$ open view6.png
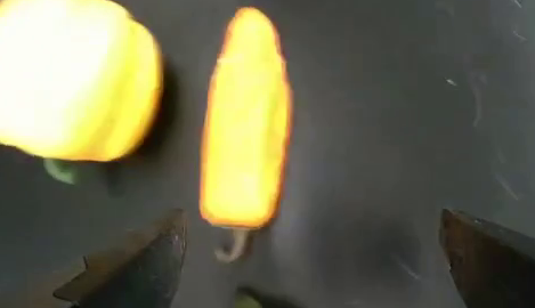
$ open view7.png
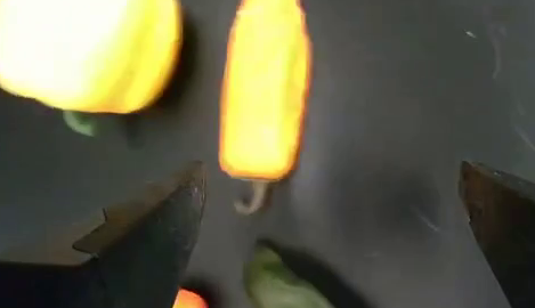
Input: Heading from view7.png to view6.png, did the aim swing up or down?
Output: up
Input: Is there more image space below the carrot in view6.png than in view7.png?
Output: no
